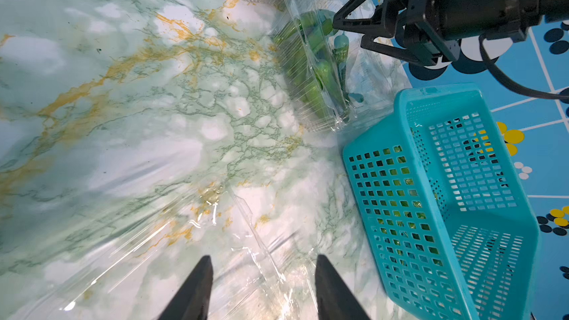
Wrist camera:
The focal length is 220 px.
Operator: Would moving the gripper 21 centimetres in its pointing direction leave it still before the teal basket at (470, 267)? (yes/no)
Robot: No.
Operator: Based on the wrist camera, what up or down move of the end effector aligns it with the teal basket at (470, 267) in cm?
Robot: 21.4 down
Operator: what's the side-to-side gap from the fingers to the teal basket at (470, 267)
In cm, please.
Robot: 30.5 to the right
